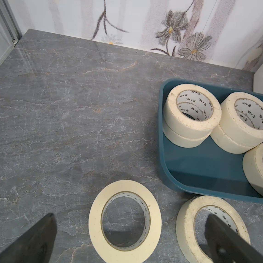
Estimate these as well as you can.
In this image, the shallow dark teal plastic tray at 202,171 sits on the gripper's right.
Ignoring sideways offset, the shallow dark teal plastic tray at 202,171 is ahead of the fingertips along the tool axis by 20 cm.
